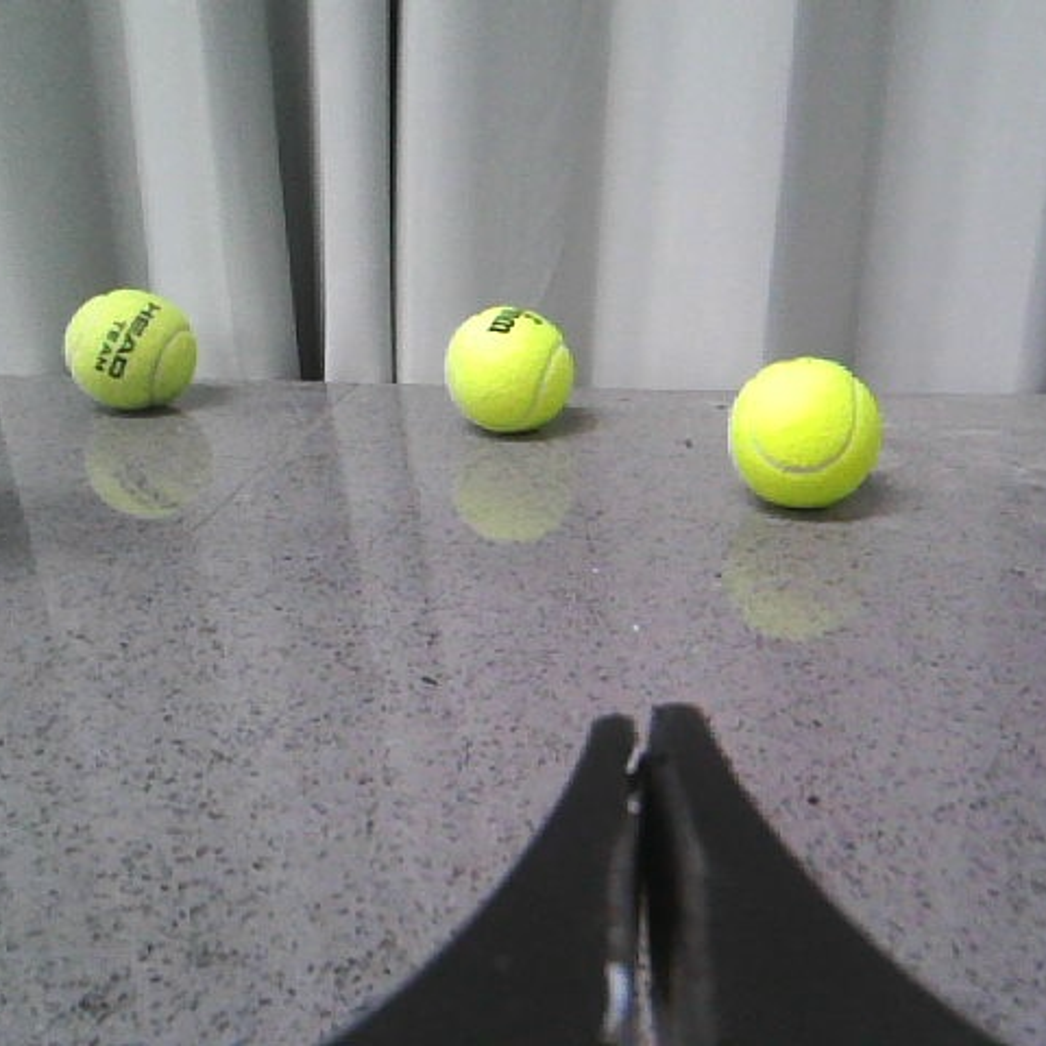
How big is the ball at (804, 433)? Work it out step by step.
True size ≈ 6.7 cm
Endpoints: (728, 433), (883, 433)
Size in the image = 883 - 728 = 155 px
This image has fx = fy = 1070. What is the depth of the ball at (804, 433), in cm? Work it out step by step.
Distance = focal length * true size / size in the image = 1070 * 6.7 / 155 = 46.3 cm
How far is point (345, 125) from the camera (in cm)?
62.5
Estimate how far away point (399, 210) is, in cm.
64.8
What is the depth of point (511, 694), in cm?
32.9
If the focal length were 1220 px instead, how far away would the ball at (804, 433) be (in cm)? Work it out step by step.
Distance = focal length * true size / size in the image = 1220 * 6.7 / 155 = 52.7 cm
